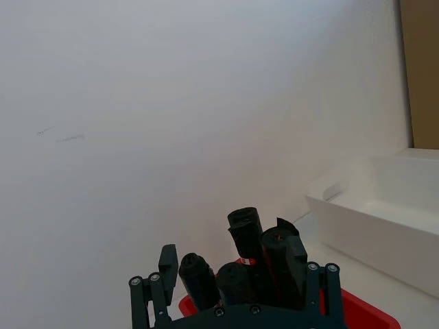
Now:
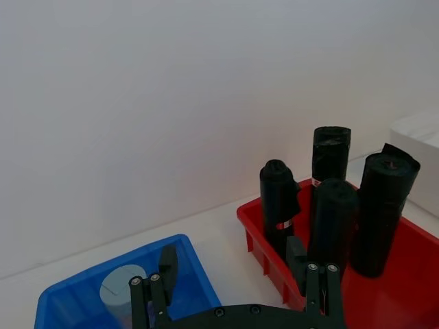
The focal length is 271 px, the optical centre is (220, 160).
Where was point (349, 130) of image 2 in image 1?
[255, 209]
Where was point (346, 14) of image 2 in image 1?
[240, 113]
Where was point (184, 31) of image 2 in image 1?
[105, 161]
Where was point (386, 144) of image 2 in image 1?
[278, 218]
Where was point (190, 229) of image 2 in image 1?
out of view
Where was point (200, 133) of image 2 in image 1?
[139, 237]
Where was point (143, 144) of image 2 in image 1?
[87, 261]
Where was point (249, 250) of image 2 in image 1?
out of view
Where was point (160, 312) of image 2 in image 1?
on the gripper
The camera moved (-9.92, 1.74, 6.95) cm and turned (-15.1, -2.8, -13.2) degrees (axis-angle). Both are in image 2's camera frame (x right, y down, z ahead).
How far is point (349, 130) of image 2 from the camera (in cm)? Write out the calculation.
Match in image 1: (255, 209)
Lens distortion: small
With the camera's turn undone = (255, 209) rotated by (15.1, 2.8, 13.2) degrees = (264, 146)
Shift in x = 264 - 349 = -85 px
Pixels from centre = 264 - 220 = 44 px
Depth = (focal length * move right - pixels from centre * move ahead) / shift = (271 * (-9.92) - 44 * 6.95) / (-85) = (-2688.32 - 305.8) / (-85) = -2994.12 / (-85) = 35.2 cm
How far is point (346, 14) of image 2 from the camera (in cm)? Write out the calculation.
Match in image 1: (240, 113)
Lens distortion: small
With the camera's turn undone = (240, 113) rotated by (15.1, 2.8, 13.2) degrees = (275, 42)
Shift in x = 275 - 346 = -71 px
Pixels from centre = 275 - 220 = 55 px
Depth = (focal length * move right - pixels from centre * move ahead) / shift = (271 * (-9.92) - 55 * 6.95) / (-71) = (-2688.32 - 382.25) / (-71) = -3070.57 / (-71) = 43.2 cm
